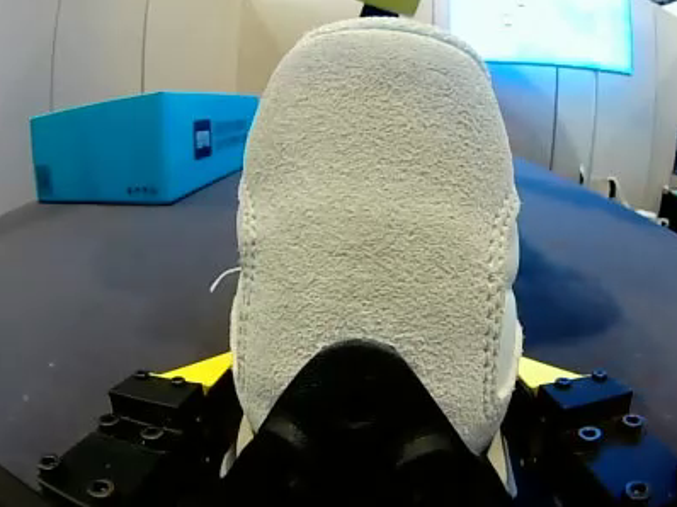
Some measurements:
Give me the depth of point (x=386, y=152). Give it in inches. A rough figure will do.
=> 3 inches
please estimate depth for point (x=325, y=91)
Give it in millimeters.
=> 68 millimeters
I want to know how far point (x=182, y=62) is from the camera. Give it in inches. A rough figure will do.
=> 84 inches
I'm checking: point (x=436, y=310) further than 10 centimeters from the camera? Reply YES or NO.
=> NO
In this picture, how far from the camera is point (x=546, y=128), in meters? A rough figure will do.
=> 1.85 meters
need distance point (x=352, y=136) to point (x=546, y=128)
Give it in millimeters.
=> 2311 millimeters
